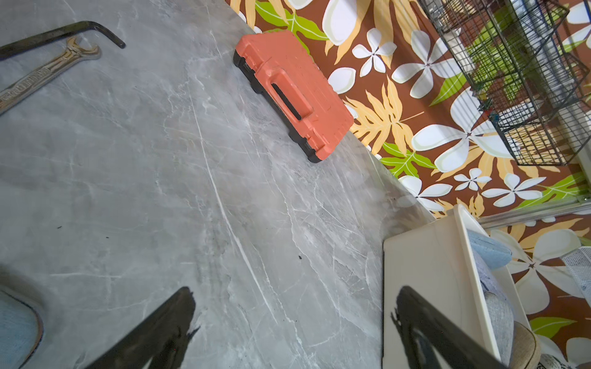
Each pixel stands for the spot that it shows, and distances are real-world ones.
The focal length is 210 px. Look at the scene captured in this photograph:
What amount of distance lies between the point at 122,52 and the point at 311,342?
468 millimetres

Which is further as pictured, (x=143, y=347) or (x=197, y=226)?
(x=197, y=226)

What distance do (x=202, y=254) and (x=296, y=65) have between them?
39.4cm

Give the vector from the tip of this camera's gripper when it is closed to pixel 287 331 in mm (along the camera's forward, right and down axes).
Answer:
(189, -9, 142)

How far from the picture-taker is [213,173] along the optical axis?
0.30 metres

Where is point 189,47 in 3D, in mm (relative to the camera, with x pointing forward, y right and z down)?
(363, -184, -221)

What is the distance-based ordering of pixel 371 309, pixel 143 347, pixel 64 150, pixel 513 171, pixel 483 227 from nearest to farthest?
pixel 143 347
pixel 64 150
pixel 371 309
pixel 513 171
pixel 483 227

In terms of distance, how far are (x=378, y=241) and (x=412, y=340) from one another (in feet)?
1.48

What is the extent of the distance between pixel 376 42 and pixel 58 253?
2.051ft

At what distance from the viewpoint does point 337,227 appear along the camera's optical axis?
1.395 feet

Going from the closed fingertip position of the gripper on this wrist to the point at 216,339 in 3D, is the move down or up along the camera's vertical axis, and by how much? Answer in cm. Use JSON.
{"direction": "down", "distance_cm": 11.4}

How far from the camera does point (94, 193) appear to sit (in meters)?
0.21

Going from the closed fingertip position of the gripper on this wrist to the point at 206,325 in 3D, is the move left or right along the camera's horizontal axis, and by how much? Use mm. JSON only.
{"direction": "left", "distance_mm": 98}

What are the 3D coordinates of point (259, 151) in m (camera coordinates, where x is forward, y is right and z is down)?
(0.375, -0.062, -0.053)

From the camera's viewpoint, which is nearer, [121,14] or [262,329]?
[262,329]

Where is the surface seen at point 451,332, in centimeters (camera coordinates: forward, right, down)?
(6.7, 5.1, 4.6)

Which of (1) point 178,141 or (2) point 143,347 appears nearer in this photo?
(2) point 143,347

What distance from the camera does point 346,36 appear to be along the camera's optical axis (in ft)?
1.62

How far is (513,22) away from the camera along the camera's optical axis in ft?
1.27

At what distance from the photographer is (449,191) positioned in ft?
2.38

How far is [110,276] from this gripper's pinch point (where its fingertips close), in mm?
208

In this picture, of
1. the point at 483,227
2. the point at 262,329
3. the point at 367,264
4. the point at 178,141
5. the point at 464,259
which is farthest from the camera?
the point at 483,227

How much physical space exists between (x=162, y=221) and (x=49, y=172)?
0.346 feet

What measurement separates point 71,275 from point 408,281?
1.576 feet

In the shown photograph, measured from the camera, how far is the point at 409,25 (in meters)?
0.45

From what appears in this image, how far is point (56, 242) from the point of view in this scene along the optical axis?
0.608 ft

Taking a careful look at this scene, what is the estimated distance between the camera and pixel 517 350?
12.12 inches
